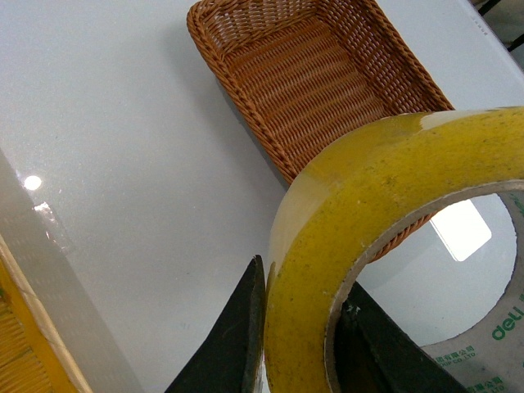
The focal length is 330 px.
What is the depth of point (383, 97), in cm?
45.7
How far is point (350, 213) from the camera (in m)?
0.069
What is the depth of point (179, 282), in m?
0.347
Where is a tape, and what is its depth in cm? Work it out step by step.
Location: (404, 167)
Endpoints: (264, 336), (495, 109)
Size in pixels = sqrt((495 - 264)^2 + (336 - 109)^2) = 324 px
Real size ≈ 7.0 cm
Distance = focal length * real size / size in pixels = 330 * 7.0 / 324 = 7.1 cm
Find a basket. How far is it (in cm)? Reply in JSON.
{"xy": [312, 70], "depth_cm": 45.1}
